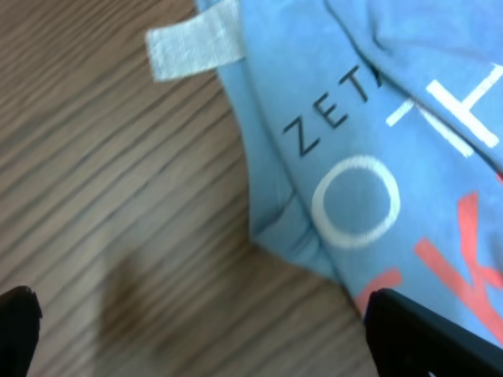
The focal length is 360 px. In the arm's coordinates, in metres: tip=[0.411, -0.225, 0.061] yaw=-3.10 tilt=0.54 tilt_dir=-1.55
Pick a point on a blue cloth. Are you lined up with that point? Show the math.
Blue cloth: pixel (402, 133)
Where the gripper would land: (200, 270)
Offset right in the picture ≈ 0.085 m
Offset up in the picture ≈ 0.060 m
Picture right, in the arm's axes = (cos(yaw), sin(yaw)) = (cos(-3.10), sin(-3.10)) = (-0.999, -0.042)
Picture up, in the arm's axes = (-sin(yaw), cos(yaw)) = (0.042, -0.999)
Move = offset right × picture right + offset up × picture up = 0.085 × (-0.999, -0.042) + 0.060 × (0.042, -0.999) = (-0.082, -0.064) m
Goal = tip + move = (0.411, -0.225) + (-0.082, -0.064) = (0.329, -0.289) m
Distance to move = √((-0.082)² + (-0.064)²) = 0.104 m
Lined up (within 0.02 m)? 0.104 ≥ 0.02, so no
